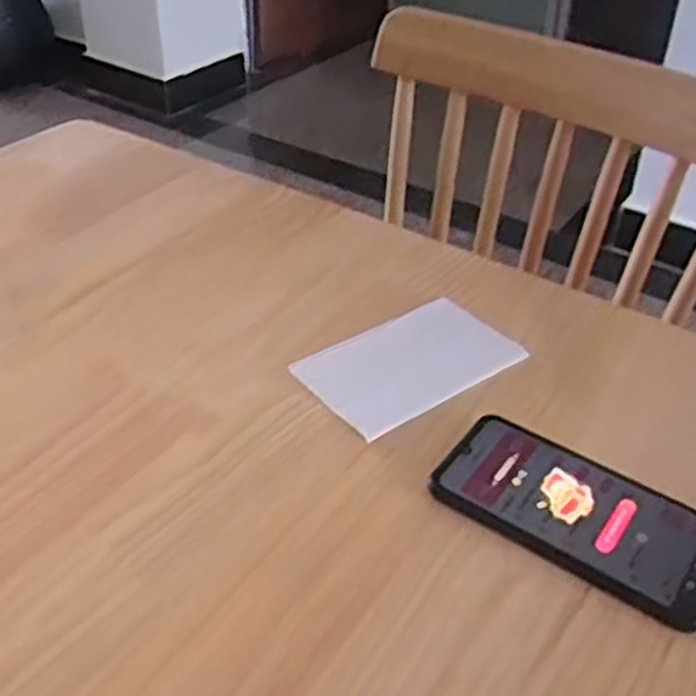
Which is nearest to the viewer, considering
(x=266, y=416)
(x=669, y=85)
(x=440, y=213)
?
(x=266, y=416)

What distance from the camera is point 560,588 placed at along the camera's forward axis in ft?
1.447

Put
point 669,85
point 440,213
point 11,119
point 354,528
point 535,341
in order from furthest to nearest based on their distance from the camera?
point 11,119 > point 440,213 > point 669,85 > point 535,341 > point 354,528

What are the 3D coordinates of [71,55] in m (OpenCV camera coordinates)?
(-0.893, -0.944, 2.704)

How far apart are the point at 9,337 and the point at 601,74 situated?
20.07 inches

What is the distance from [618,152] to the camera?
0.718 metres

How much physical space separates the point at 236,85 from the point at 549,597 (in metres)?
2.584

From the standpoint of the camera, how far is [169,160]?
2.625 ft

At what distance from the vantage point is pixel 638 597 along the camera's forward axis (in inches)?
16.88

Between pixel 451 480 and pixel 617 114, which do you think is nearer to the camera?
pixel 451 480

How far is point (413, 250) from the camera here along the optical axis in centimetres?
67.6

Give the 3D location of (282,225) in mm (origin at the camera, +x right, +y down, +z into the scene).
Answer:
(-53, -100, 687)

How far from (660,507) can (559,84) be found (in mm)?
407

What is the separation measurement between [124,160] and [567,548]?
544mm

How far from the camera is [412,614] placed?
1.380 feet

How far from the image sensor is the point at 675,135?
2.264 feet

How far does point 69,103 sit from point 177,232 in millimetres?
2080

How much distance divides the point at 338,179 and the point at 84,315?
5.689 feet

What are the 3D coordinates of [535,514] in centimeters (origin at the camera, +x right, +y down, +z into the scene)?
(10.1, 9.0, 46.4)

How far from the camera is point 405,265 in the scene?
659mm

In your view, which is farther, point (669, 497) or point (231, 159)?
point (231, 159)

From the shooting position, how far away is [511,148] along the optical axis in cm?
77.3

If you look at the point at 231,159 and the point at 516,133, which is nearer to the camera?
the point at 516,133
